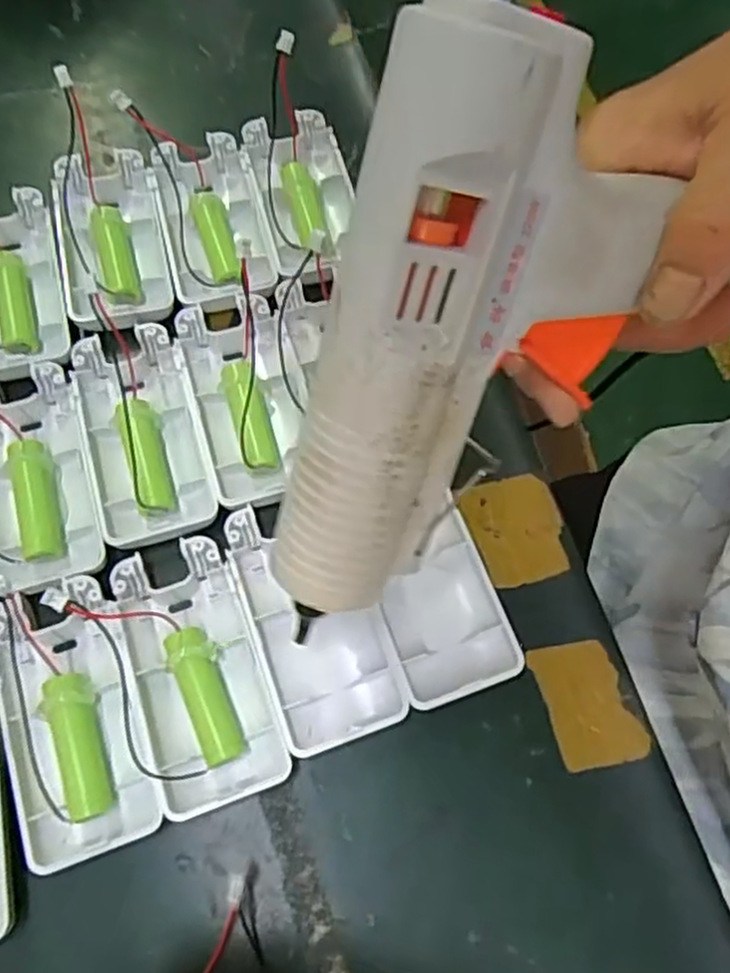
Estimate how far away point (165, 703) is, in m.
0.269
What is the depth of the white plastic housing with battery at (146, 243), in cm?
34.0
